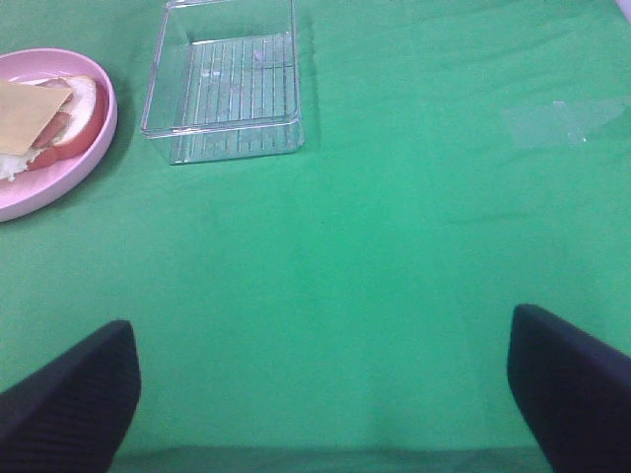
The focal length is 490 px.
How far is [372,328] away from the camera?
1.118ft

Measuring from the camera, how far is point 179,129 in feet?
1.344

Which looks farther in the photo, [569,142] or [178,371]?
[569,142]

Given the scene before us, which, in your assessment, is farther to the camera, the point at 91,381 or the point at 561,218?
the point at 561,218

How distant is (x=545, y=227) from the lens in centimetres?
37.1

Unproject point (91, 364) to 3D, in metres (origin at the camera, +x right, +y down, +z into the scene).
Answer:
(-0.044, 0.028, 0.097)

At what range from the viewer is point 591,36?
1.570ft

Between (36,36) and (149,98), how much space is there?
25.0 cm

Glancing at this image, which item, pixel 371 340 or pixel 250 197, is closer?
pixel 371 340

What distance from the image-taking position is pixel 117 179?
0.437m

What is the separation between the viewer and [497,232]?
0.372m

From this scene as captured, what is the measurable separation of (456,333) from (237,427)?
0.512 ft

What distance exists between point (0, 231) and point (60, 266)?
73 mm

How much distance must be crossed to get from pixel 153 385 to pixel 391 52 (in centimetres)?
37.0

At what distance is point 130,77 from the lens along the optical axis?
51.2cm

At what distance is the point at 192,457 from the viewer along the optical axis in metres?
0.309

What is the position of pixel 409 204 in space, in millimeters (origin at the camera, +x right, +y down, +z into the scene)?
(75, -12, 393)

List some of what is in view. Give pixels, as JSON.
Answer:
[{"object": "clear scrap", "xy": [552, 123]}]
